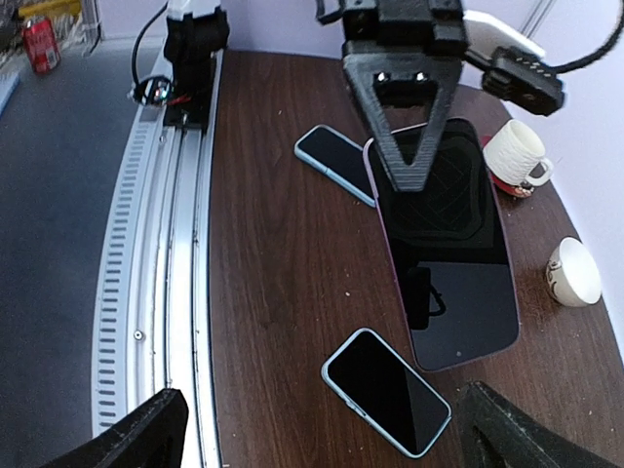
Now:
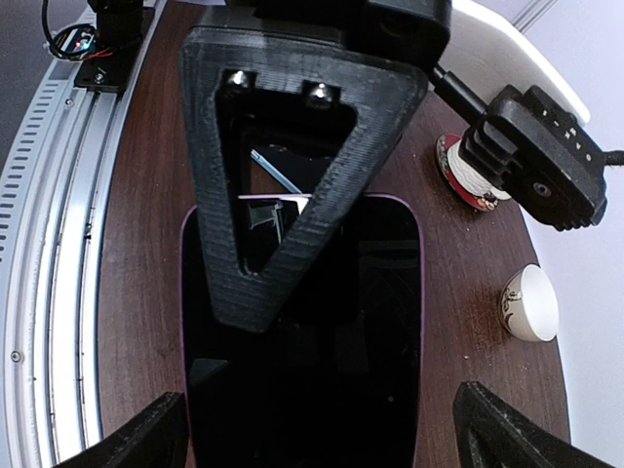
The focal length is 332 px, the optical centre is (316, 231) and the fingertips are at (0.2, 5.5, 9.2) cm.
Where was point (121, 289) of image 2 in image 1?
[227, 278]
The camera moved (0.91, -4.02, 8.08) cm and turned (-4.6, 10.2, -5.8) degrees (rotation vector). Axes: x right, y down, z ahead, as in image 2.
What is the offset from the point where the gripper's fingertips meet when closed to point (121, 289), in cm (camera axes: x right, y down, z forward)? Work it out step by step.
In image 1: (227, 278)
Lens distortion: too large to triangulate
Depth by eye ≈ 25.1 cm
Right of the camera ≈ -17.0 cm
Down from the camera ≈ 5.0 cm
From the fingertips = (right, down, depth) − fingertips = (-17.0, 5.0, 25.1) − (0.2, 5.5, 9.2) = (-17.2, -0.5, 15.9) cm
Between the fingers? no
